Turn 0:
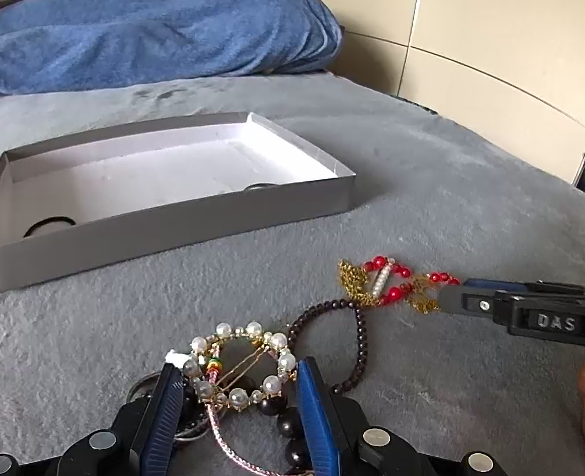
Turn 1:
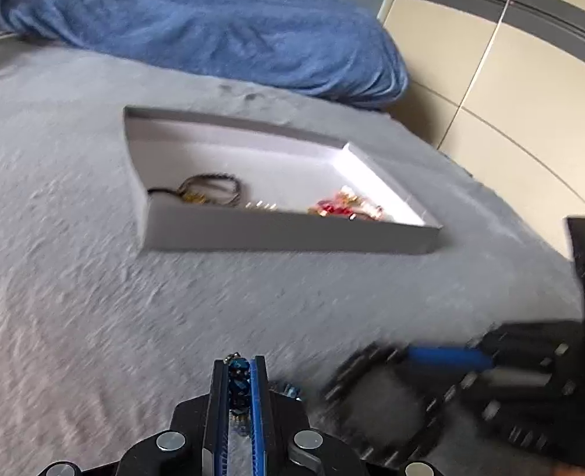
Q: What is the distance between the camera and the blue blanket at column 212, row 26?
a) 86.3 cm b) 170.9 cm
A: a
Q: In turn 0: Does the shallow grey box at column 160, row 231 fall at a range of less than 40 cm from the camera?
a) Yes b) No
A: a
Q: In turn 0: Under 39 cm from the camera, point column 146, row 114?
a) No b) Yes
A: a
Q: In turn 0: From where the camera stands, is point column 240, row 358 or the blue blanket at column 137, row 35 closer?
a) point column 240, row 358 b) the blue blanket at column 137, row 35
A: a
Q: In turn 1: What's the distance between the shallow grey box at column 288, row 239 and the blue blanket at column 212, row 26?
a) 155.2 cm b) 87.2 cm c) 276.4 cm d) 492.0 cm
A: b
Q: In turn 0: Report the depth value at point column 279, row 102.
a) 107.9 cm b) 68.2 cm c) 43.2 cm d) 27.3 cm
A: b
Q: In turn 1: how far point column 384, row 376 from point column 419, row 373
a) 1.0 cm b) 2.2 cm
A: b
